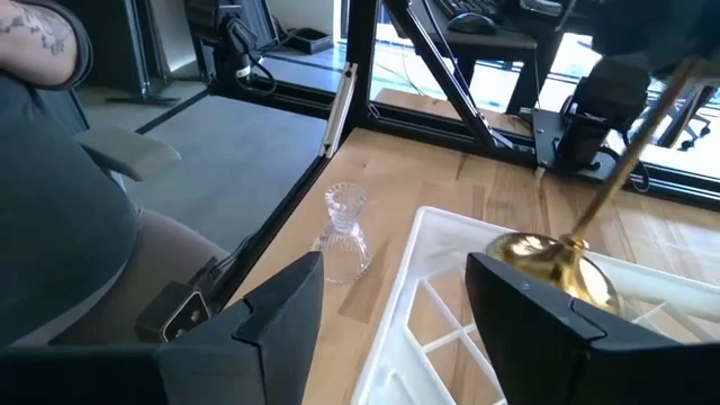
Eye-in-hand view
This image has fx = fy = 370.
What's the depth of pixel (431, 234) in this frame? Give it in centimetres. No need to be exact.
23
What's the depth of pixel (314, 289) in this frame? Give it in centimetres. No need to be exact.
9
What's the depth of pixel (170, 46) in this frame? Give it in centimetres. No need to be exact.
248
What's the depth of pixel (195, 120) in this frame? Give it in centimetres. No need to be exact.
218
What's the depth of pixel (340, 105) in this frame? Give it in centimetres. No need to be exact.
56
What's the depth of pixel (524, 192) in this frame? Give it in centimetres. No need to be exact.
53
